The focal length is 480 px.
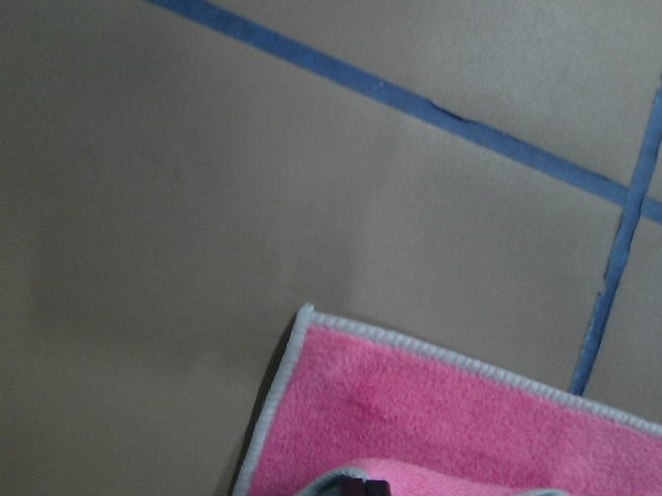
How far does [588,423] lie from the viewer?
22.0cm

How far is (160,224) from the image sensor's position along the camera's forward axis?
19.7 centimetres

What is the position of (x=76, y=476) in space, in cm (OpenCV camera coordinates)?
(-10.0, 8.9, 18.8)

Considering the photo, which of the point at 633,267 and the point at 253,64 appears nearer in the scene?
the point at 253,64

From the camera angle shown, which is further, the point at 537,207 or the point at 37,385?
the point at 537,207

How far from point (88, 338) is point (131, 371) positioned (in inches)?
0.84

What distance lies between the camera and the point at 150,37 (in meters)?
0.199

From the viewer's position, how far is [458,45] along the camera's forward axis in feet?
0.722

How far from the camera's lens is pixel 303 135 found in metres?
0.207

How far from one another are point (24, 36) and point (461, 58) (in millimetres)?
185

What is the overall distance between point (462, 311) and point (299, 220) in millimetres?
83

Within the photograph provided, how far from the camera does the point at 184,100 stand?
0.657 ft

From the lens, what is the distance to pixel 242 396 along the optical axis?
19.9 cm

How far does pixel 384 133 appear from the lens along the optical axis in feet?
0.699

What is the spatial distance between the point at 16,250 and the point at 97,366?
5.5 centimetres

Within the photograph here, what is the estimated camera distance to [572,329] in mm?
223

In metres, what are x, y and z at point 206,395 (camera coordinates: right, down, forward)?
(-0.051, 0.059, 0.197)

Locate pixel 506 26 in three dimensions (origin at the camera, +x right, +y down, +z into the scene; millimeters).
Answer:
(82, -105, 224)

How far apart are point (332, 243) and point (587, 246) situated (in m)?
0.121

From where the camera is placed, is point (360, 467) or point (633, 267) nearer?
point (360, 467)

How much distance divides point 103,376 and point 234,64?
139mm
